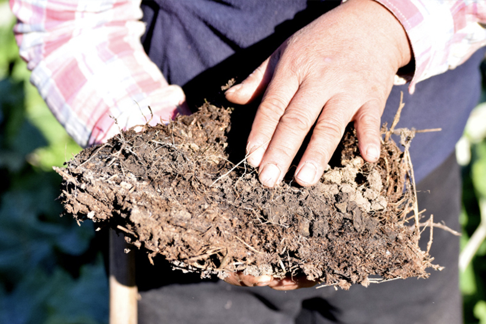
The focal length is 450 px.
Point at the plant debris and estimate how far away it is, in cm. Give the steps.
Location: (248, 215)
Opposite edges: (55, 168), (419, 233)
Apparent size = √((419 − 55)² + (233 − 168)²) = 370 px
True size ≈ 28.0 cm
Depth = focal length × true size / apparent size = 450 × 28.0 / 370 = 34.1 cm
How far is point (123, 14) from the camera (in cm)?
46.3
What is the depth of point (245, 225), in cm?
34.0
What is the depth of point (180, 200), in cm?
33.8
